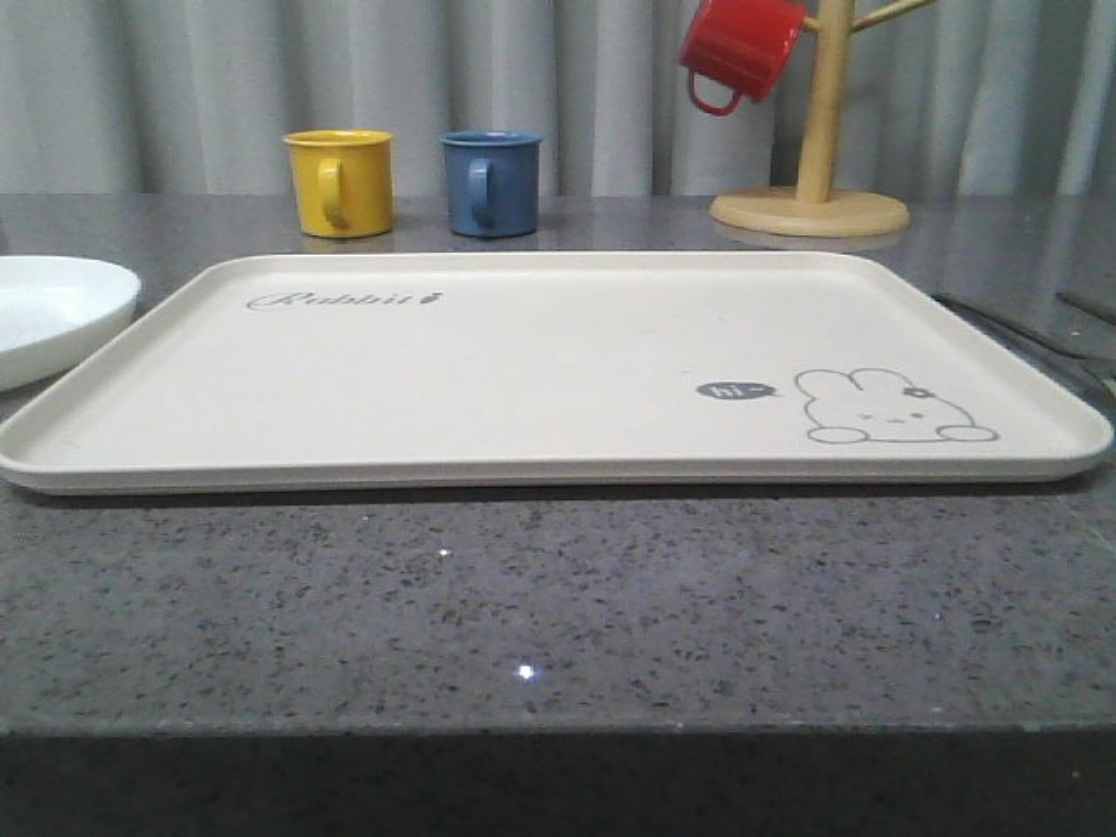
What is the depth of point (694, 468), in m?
0.268
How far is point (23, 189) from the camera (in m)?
0.775
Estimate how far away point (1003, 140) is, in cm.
76.0
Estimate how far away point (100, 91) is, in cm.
74.7
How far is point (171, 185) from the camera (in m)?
0.840
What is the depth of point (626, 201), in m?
0.776
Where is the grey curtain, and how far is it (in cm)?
(100, 98), 74.9 cm
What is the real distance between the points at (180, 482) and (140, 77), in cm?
69.1
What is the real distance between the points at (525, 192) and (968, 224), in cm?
43.3
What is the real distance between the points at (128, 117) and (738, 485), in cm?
72.5
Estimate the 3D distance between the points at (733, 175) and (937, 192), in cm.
22.4
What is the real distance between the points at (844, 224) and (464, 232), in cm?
27.6
